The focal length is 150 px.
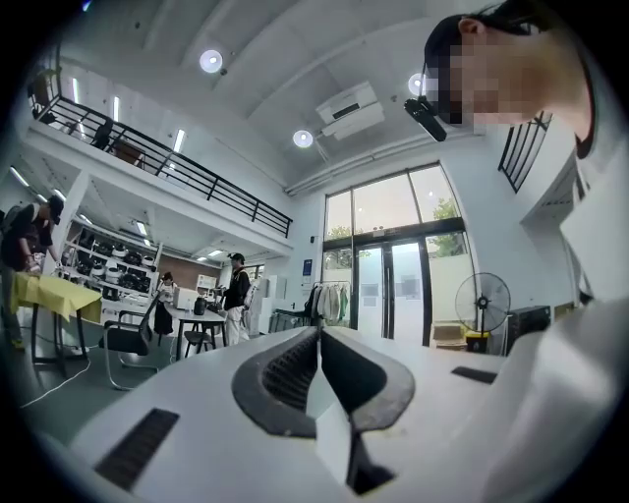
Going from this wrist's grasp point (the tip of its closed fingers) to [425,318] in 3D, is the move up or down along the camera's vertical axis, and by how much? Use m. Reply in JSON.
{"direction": "down", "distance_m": 1.233}

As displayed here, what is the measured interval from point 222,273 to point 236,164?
4644 mm

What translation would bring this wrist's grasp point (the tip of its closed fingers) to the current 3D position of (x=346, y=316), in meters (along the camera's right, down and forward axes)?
(0.669, 1.450, 3.140)

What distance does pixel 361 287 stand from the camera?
3328 millimetres

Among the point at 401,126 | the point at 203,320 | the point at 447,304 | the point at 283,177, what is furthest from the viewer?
the point at 283,177

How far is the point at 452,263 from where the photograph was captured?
91.72 inches

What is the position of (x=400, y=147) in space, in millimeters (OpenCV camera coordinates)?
(2082, -2624, 2972)

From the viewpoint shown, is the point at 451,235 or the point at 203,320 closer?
the point at 203,320

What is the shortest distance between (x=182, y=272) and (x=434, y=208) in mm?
8727

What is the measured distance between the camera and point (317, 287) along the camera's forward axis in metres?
3.420

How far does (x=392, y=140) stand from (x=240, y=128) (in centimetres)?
449.2

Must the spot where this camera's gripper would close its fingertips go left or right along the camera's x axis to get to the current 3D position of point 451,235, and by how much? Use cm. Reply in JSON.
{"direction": "right", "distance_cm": 277.7}

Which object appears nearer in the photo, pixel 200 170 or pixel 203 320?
pixel 203 320

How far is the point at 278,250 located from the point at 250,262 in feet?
7.715

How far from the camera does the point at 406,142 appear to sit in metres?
2.813

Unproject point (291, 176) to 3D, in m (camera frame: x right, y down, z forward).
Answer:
(-0.961, -2.829, 5.108)

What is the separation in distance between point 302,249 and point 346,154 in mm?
3319

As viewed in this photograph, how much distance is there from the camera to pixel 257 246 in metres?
3.983

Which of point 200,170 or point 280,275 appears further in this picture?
point 280,275

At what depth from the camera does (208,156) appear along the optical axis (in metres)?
2.913

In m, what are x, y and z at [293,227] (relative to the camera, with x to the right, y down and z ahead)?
(-0.799, -0.834, 4.870)

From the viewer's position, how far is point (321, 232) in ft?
13.946

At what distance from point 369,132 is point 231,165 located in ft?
13.338

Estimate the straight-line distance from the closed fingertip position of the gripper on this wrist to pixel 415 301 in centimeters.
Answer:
326.8

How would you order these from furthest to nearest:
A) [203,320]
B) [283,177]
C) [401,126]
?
1. [283,177]
2. [401,126]
3. [203,320]

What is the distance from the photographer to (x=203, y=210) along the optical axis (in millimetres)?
2601

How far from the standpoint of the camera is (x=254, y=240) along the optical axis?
3.605m
